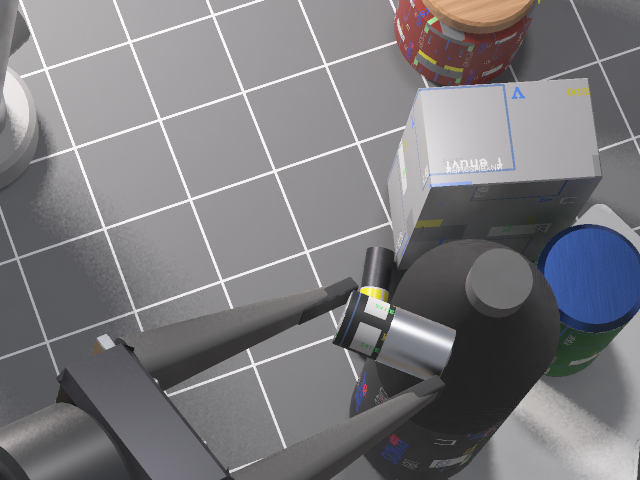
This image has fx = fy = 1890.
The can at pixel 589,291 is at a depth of 43.3 inches.
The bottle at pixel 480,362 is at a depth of 36.9 inches.
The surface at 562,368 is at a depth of 46.5 inches.
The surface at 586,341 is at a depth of 43.9 inches.
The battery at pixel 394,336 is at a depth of 32.9 inches.
